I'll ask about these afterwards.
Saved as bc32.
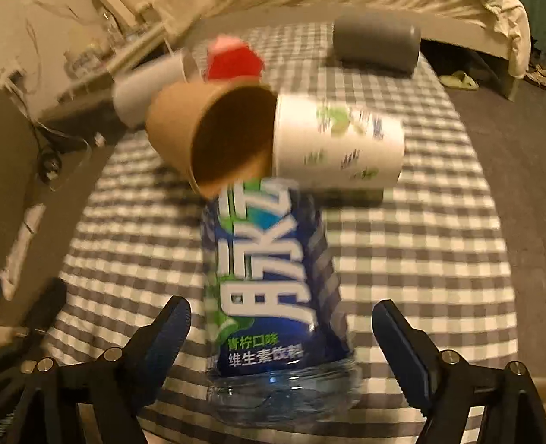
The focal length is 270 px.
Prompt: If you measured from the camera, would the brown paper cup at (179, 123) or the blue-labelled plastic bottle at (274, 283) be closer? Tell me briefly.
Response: The nearer one is the blue-labelled plastic bottle.

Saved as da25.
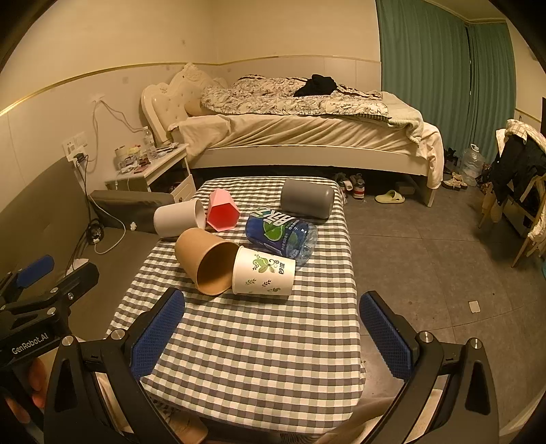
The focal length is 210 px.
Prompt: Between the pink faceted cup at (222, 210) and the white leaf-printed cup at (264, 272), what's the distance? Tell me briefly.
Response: approx 18 cm

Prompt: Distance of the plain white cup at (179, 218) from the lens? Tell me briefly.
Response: Roughly 39 cm from the viewpoint.

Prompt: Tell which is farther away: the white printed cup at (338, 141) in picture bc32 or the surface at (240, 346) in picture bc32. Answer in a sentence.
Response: It would be the white printed cup at (338, 141) in picture bc32.

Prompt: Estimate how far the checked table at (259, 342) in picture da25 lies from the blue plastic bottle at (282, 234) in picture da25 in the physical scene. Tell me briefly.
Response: Around 16 cm, point to point.

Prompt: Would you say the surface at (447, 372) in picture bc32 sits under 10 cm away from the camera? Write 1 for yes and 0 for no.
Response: 1

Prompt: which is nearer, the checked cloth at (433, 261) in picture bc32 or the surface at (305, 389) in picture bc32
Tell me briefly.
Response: Pretty sure it's the surface at (305, 389) in picture bc32.

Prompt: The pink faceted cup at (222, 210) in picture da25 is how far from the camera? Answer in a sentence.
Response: The camera is 41 cm from the pink faceted cup at (222, 210) in picture da25.

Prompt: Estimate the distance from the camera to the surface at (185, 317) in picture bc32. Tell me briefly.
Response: Its depth is about 10 cm.

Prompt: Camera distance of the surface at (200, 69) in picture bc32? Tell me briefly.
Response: Maybe 34 cm.

